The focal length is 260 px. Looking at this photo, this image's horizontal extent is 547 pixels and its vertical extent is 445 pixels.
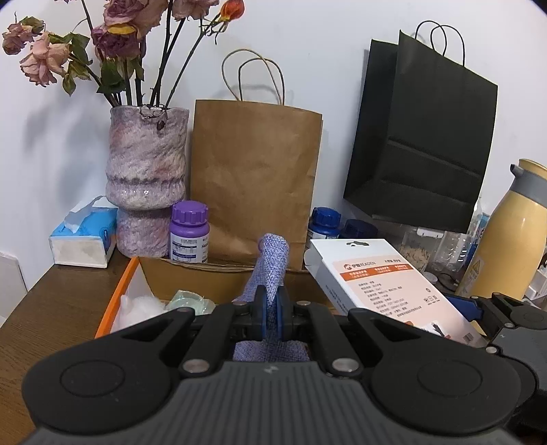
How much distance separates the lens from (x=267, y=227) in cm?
40.3

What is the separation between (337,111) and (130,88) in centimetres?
34.6

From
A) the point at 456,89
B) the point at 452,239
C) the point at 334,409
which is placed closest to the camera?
the point at 334,409

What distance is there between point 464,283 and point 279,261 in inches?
16.27

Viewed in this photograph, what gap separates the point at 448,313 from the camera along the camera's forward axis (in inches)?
5.86

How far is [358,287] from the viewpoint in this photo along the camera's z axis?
0.17 m

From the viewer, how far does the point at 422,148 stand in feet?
1.14

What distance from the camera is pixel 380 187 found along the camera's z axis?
363 mm

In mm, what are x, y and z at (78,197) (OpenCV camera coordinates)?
(-409, -65, 424)

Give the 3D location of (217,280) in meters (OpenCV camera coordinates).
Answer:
(-0.065, 0.062, 0.294)

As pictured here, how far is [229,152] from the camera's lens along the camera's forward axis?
370mm

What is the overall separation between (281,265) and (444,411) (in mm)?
130

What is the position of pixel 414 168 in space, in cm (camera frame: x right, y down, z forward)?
(23.0, -9.6, 35.8)

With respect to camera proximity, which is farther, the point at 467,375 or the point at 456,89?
the point at 456,89

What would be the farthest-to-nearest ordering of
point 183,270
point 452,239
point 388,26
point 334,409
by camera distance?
1. point 452,239
2. point 388,26
3. point 183,270
4. point 334,409

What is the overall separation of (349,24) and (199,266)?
19.08 inches

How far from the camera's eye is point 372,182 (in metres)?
0.38

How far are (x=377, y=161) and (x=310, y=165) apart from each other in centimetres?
10.8

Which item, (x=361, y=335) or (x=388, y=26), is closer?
(x=361, y=335)

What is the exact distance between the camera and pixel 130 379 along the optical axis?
4.7 cm

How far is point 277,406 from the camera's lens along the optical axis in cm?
4.5

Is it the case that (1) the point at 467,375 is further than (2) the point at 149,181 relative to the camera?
No

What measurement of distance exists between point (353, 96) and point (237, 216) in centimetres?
30.3
